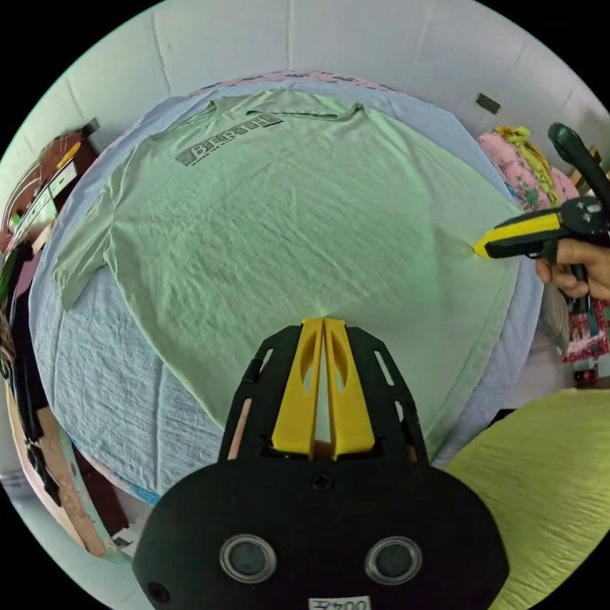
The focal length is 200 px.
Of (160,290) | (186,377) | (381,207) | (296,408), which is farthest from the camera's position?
(381,207)

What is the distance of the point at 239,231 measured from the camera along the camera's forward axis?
0.801ft

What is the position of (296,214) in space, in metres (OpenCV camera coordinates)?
(-0.013, -0.118, 0.252)

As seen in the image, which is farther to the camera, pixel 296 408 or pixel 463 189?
pixel 463 189

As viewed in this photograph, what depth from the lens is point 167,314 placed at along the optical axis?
20.9 centimetres

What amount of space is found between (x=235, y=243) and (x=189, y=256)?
6.3cm

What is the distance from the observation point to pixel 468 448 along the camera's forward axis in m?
0.155

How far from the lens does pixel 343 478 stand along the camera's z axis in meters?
0.041

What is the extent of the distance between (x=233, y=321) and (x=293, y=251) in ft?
0.345

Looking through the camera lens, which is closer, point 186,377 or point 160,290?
point 186,377

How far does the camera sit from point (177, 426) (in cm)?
17.2

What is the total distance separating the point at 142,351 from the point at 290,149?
1.270 feet

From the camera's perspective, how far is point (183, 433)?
0.169 m

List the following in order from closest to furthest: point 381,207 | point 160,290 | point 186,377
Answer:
point 186,377 → point 160,290 → point 381,207

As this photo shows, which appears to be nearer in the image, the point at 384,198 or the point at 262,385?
the point at 262,385

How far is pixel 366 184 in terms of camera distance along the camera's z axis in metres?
0.273

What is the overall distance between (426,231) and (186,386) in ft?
1.175

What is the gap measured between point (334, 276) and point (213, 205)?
0.206m

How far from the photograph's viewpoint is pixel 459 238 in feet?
0.806

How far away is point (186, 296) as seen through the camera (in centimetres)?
21.6

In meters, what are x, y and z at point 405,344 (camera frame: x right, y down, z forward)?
(0.108, 0.041, 0.197)

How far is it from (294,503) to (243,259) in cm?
23.1

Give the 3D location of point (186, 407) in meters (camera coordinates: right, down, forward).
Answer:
(-0.131, 0.107, 0.179)
